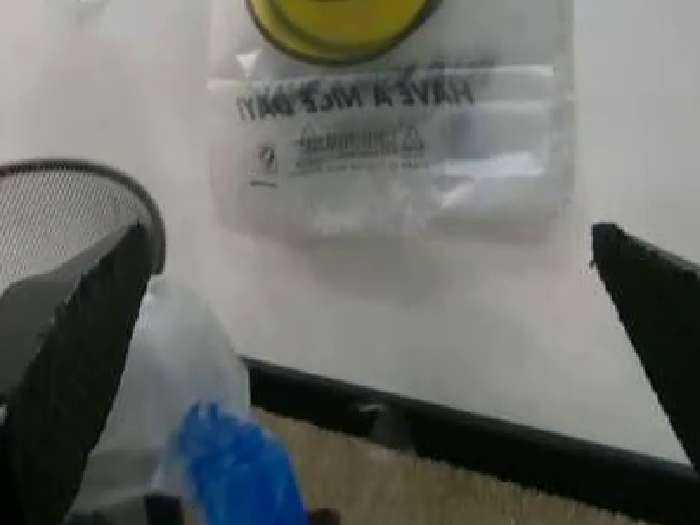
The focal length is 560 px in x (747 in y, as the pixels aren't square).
Which one's further back, the surface at (401, 123) or the surface at (539, 404)?
=> The surface at (539, 404) is the more distant one.
Estimate the distance between the camera and the surface at (153, 181). In inches, please.
=> Depth: 25.2 inches.
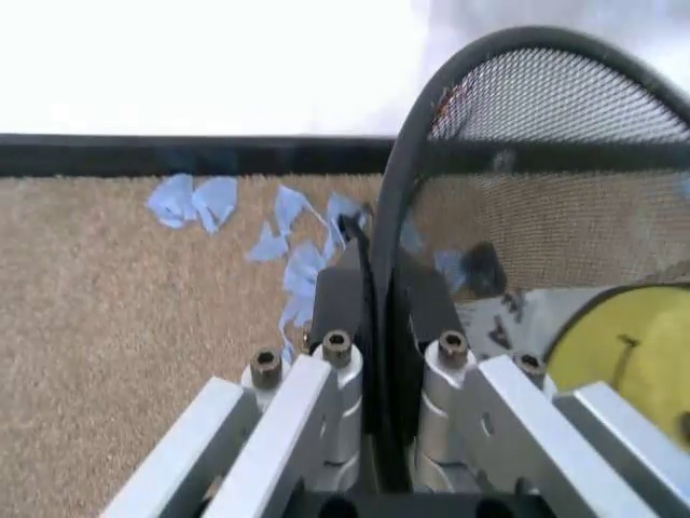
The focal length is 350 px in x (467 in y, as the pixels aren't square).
Which one's further back, the surface at (317, 439) or the surface at (52, 248)?
=> The surface at (52, 248) is the more distant one.
Estimate the distance between the camera and the surface at (234, 174). In inches, please.
=> Depth: 17.7 inches.
